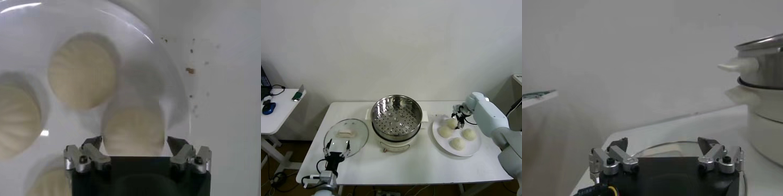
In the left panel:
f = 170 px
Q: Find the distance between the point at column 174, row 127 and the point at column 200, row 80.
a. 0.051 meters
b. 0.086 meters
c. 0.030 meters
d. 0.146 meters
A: b. 0.086 meters
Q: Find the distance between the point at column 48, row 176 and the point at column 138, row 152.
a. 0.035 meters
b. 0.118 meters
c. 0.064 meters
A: b. 0.118 meters
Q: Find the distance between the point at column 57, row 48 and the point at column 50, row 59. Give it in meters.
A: 0.016 meters
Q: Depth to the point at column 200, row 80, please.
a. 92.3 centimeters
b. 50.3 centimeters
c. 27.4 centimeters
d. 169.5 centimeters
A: c. 27.4 centimeters
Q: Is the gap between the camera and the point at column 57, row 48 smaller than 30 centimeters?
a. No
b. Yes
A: b. Yes
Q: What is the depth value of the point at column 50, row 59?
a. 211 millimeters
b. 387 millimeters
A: a. 211 millimeters
